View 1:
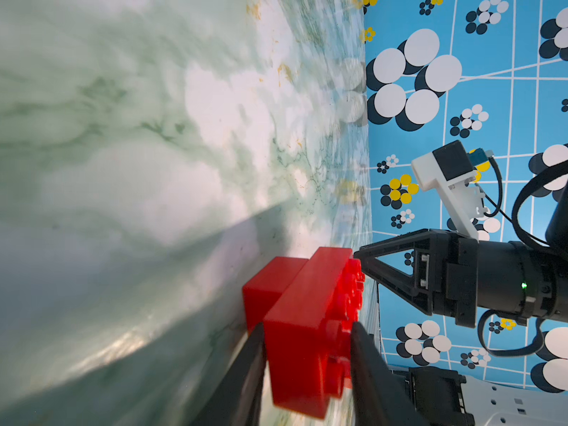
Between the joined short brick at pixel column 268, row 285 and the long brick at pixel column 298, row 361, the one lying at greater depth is the joined short brick.
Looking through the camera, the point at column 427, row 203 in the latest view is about 604 millimeters away.
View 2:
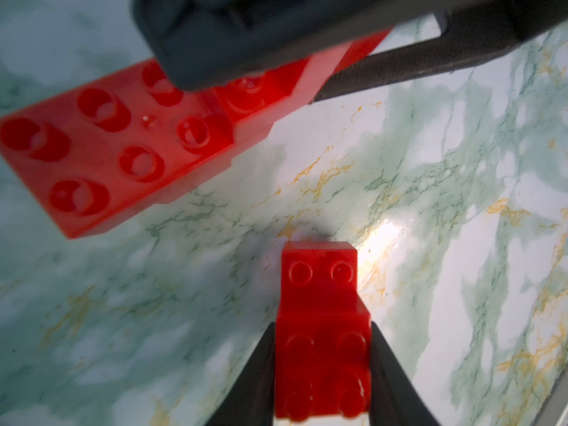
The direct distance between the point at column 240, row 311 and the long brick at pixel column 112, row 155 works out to 80 millimeters.
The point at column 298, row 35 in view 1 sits 160 millimeters from the camera.
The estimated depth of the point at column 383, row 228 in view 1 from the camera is 662 millimeters.
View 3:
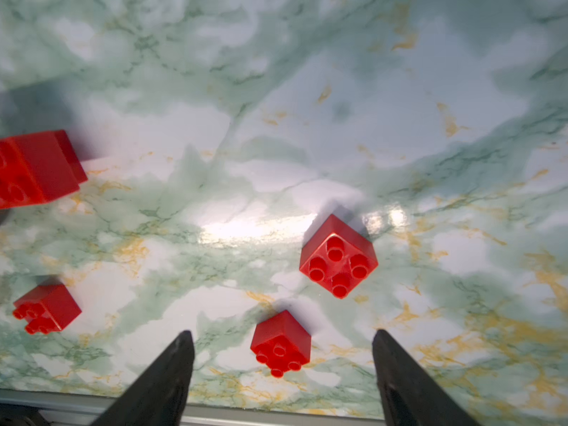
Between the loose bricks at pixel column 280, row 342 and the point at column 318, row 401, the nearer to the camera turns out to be the loose bricks at pixel column 280, row 342.
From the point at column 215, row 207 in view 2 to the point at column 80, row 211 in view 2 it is 49 millimeters.
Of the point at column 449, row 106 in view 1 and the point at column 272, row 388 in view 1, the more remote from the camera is the point at column 449, row 106 in view 1.
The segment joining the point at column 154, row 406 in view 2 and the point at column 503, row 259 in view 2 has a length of 212 millimeters.
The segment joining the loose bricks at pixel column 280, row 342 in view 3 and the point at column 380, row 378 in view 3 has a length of 85 millimeters.
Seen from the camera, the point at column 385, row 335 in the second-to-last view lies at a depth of 132 millimeters.
